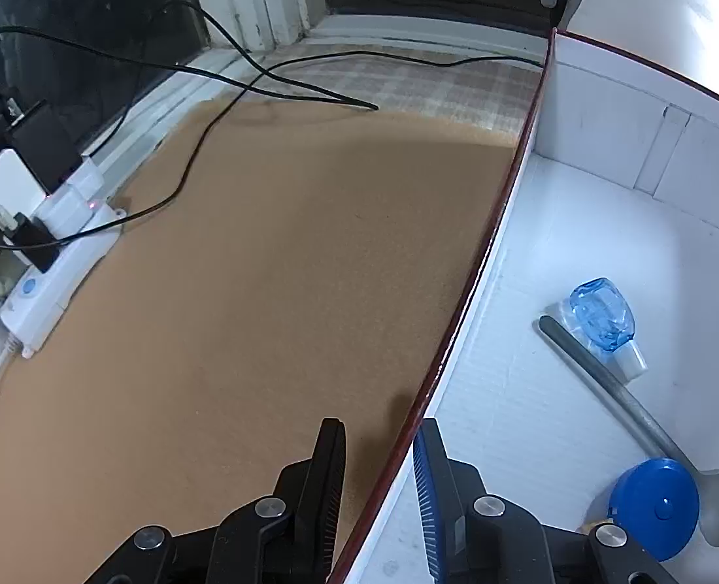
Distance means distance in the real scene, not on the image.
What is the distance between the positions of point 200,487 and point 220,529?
0.395ft

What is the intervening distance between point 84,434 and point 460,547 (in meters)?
0.224

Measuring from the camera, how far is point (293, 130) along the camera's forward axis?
0.317m

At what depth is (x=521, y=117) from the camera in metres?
0.302

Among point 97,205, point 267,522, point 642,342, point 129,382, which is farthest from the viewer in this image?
point 97,205

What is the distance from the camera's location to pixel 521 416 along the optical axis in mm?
168

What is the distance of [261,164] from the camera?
0.295 meters

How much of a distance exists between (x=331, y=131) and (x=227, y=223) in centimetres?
11.6

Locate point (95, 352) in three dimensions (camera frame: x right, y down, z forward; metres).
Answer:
(-0.172, 0.035, 0.218)

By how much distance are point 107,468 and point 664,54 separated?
1.525ft

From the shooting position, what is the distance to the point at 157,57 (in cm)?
36.3

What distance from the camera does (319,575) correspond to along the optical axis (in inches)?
2.48

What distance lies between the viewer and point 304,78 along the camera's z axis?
381 millimetres

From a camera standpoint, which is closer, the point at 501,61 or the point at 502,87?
the point at 502,87

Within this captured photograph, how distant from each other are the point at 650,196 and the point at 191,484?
1.157 ft

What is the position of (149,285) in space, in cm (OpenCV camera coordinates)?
(-14.0, -0.7, 24.2)

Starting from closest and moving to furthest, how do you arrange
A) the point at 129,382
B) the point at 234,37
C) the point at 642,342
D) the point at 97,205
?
the point at 642,342
the point at 129,382
the point at 97,205
the point at 234,37

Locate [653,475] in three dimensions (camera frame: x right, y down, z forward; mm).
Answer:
(132, 80, 131)

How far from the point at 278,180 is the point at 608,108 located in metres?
0.237

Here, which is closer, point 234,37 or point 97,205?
point 97,205

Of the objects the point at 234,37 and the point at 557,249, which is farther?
the point at 234,37

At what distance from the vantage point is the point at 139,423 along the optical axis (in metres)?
0.189

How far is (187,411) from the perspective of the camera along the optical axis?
19.0cm
